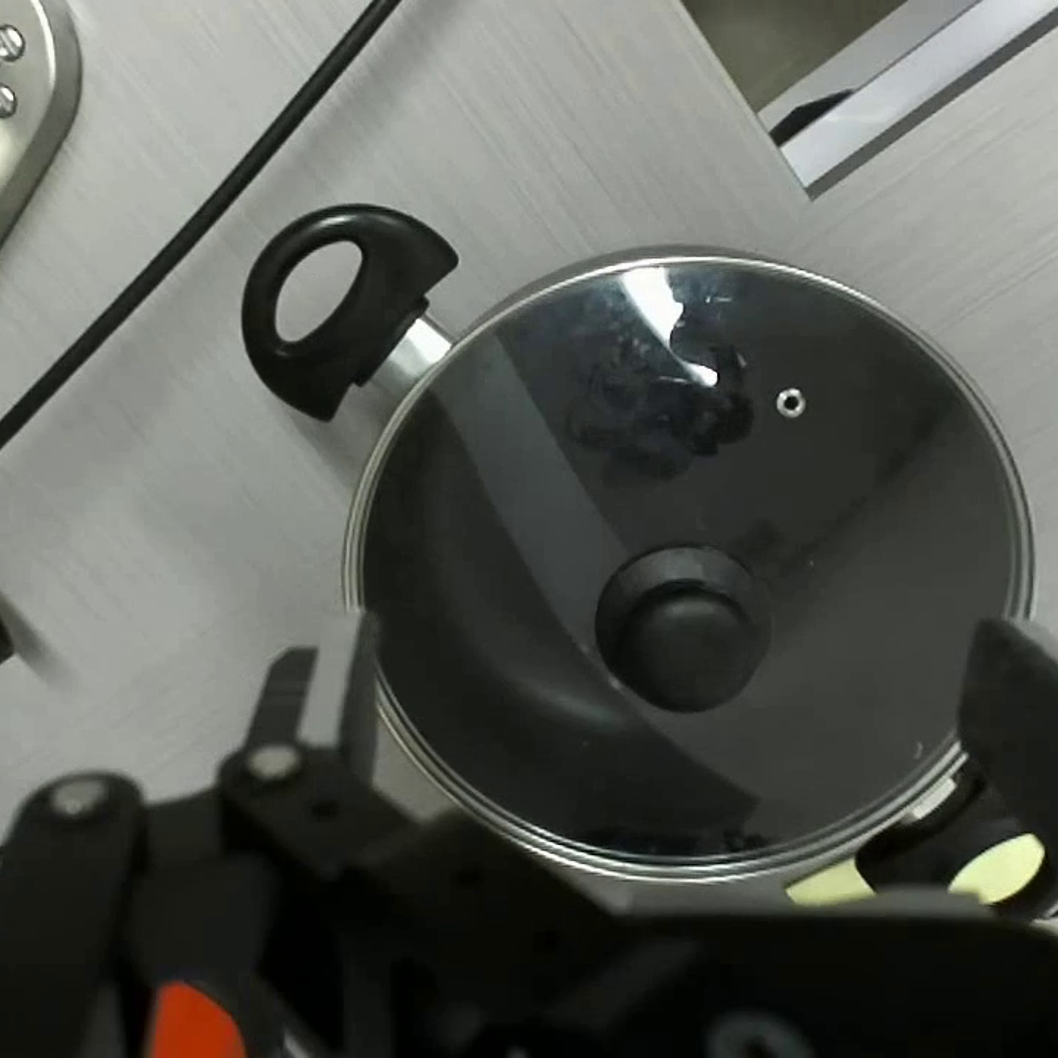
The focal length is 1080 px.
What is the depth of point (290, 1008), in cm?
11.2
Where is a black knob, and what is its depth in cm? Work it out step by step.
Location: (679, 604)
Edge pixels: (598, 629), (767, 629)
Span in the image = 767 - 598 = 169 px
Actual span ≈ 5.6 cm
Depth = focal length * actual span / span in the image = 1080 * 5.6 / 169 = 35.8 cm
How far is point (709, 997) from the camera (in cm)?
7.7
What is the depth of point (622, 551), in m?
0.404
